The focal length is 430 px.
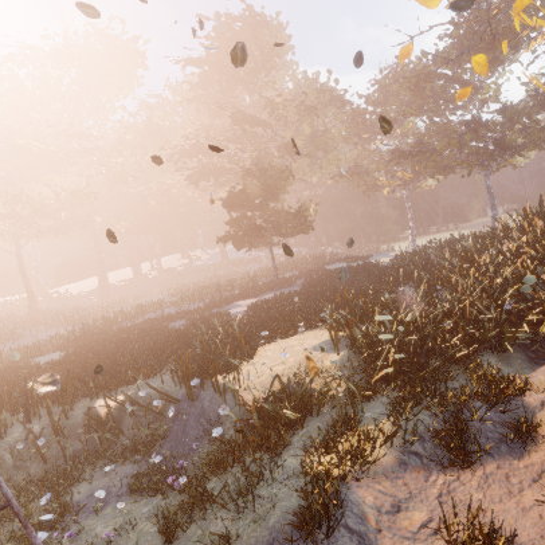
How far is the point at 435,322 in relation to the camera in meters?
11.9

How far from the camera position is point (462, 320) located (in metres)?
10.8

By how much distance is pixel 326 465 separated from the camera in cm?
798

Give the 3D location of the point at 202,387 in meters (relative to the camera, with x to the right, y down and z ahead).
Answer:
(-1.84, 3.09, 12.40)

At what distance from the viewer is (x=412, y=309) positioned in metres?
12.3

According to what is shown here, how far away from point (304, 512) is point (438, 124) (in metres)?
34.8

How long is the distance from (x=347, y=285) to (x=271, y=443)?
14.3m

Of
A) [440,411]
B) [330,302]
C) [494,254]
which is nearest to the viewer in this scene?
[440,411]

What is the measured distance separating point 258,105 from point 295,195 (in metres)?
18.7

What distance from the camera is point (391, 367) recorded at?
36.8 feet

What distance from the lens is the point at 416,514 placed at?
7059 mm

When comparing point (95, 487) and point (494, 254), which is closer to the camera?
point (95, 487)

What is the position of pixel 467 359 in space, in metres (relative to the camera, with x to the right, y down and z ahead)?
(5.12, 2.23, 10.90)

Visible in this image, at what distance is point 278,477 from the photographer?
8.35 metres

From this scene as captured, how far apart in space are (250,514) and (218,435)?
8.66 feet

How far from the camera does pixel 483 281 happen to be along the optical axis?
12.1 meters

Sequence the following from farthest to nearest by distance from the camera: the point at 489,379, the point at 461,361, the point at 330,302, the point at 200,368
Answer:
1. the point at 330,302
2. the point at 200,368
3. the point at 461,361
4. the point at 489,379

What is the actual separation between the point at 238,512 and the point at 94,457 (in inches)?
273

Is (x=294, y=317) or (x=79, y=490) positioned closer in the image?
(x=79, y=490)

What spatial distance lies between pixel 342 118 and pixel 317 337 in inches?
1532

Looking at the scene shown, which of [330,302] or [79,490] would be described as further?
[330,302]

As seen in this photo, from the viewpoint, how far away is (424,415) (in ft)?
29.5

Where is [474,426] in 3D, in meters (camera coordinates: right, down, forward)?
(3.83, 2.87, 7.98)
